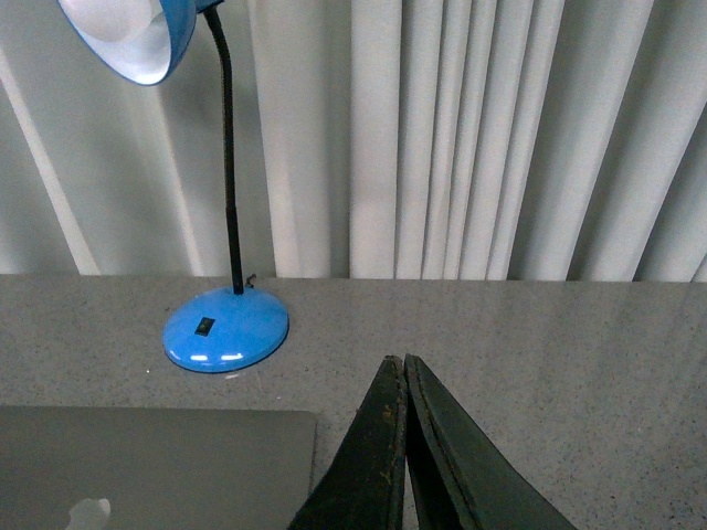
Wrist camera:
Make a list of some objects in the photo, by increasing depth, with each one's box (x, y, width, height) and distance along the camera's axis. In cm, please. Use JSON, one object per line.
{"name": "gray mat", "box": [0, 406, 316, 124], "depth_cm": 35.0}
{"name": "blue desk lamp", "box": [59, 0, 229, 372], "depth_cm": 47.5}
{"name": "white curtain", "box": [0, 0, 707, 282], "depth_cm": 48.8}

